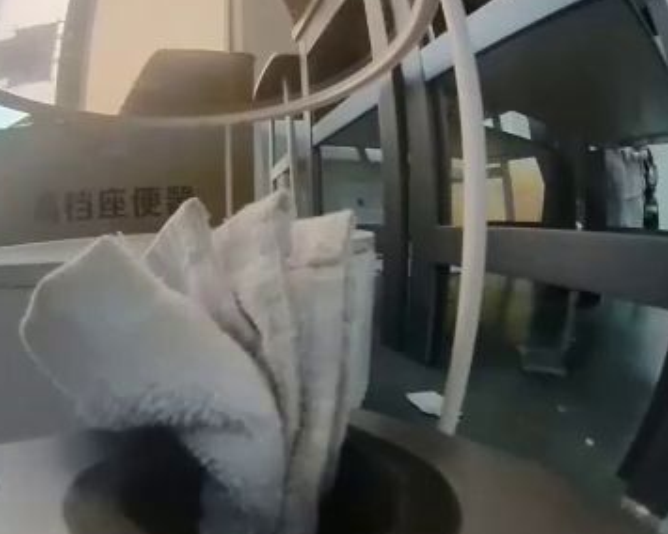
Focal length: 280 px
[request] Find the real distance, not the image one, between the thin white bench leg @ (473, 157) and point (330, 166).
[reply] I'd say 1.179 m.
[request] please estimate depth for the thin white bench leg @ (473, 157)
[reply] Looks like 0.154 m.
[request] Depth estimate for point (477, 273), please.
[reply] Estimated at 0.163 m.
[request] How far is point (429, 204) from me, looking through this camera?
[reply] 0.395 m, roughly.
